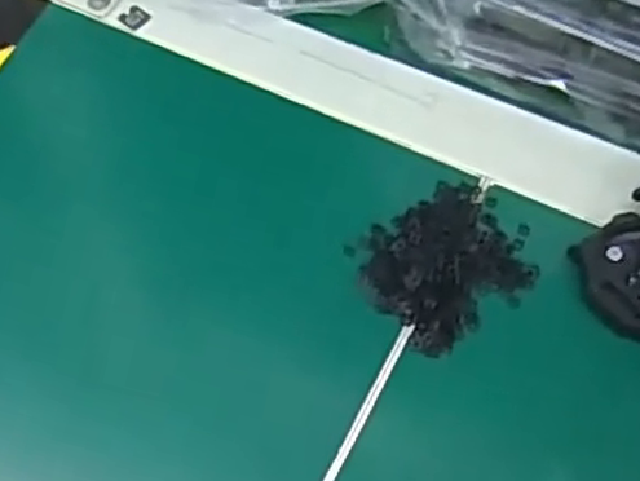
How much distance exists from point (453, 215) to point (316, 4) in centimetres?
12.3

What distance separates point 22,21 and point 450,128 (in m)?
0.21

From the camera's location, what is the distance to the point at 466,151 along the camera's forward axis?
1.288 feet

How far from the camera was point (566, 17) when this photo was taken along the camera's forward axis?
14.90 inches

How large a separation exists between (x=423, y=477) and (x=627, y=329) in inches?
3.58

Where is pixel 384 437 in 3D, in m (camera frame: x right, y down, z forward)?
(0.023, 0.070, 0.329)

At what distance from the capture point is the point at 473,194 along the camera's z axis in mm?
381

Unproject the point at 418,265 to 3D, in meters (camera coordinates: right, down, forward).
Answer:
(0.036, 0.010, 0.353)

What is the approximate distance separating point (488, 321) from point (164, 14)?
202 millimetres

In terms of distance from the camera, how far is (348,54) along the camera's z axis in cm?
41.6

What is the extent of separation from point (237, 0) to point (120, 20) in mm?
54

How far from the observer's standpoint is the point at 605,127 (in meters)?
0.40

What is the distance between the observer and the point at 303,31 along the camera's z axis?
419 mm

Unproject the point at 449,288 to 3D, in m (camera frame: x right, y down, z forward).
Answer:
(0.048, 0.019, 0.352)

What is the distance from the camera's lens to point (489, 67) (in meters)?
0.40

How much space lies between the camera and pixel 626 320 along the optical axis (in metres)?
0.34

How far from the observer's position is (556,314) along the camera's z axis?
14.12 inches
